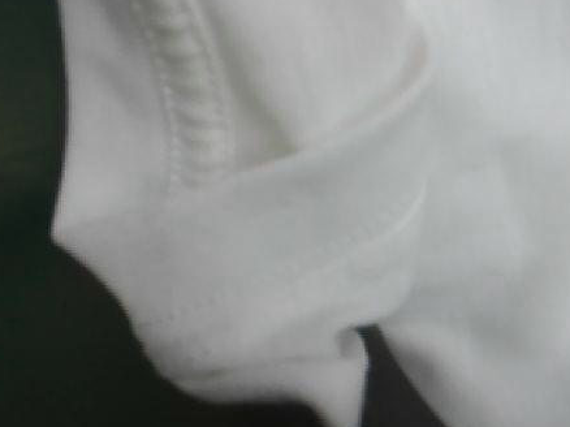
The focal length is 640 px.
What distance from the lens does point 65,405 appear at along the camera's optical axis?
0.412 feet

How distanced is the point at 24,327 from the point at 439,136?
0.080m

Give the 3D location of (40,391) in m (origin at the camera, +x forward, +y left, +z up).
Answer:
(0.124, 0.045, -0.033)

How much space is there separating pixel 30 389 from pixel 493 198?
0.301 feet

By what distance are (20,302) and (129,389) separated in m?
0.026

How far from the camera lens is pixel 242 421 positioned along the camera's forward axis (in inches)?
3.34

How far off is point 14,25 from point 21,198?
0.028m

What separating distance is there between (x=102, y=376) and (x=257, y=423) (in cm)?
5.0

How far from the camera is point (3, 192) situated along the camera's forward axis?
0.109m

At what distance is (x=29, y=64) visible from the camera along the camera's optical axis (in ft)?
0.329

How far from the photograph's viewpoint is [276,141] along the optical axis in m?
0.102

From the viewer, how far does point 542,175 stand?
113 millimetres

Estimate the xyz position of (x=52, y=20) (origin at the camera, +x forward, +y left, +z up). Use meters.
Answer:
(0.098, 0.034, 0.029)

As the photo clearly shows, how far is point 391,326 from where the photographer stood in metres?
0.117

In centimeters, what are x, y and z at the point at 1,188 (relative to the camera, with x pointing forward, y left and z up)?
(10.8, 4.5, 0.4)

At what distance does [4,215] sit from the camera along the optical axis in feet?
0.361

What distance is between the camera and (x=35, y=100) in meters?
0.103
